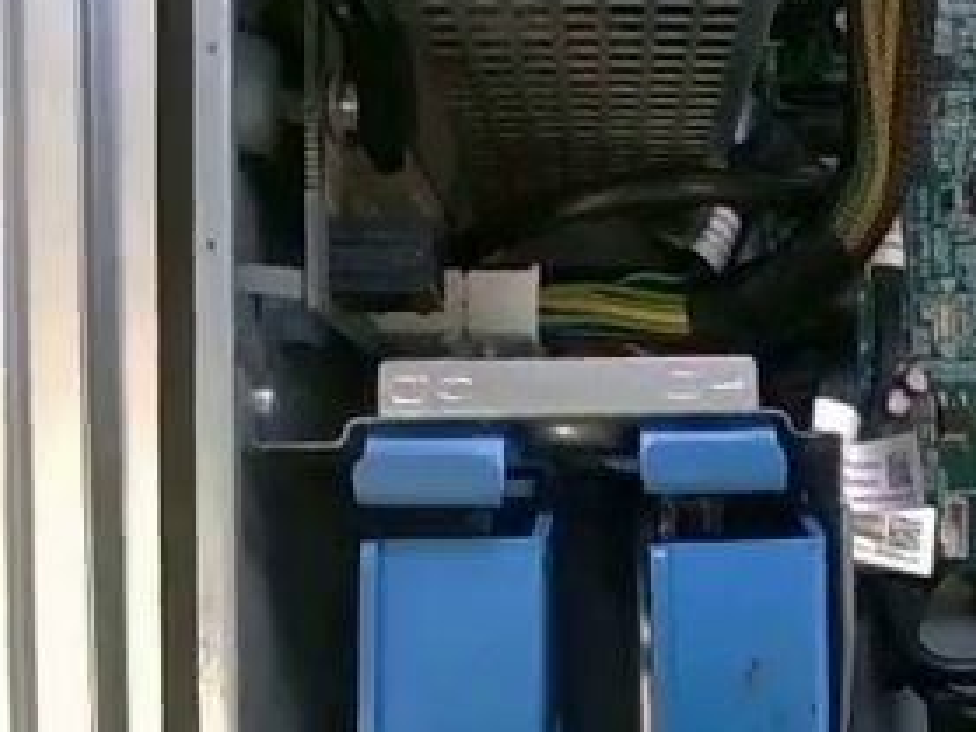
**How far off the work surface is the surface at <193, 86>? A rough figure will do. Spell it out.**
One hundred seventy millimetres.

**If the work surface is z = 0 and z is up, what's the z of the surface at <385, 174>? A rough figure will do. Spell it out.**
One hundred twenty-five millimetres.

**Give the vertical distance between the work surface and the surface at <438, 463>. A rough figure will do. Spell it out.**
One hundred sixty-one millimetres.

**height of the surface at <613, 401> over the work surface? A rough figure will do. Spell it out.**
One hundred fifty-six millimetres.

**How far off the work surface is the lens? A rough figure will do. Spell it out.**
Three hundred sixteen millimetres.

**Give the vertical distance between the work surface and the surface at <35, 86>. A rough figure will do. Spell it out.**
Zero millimetres.

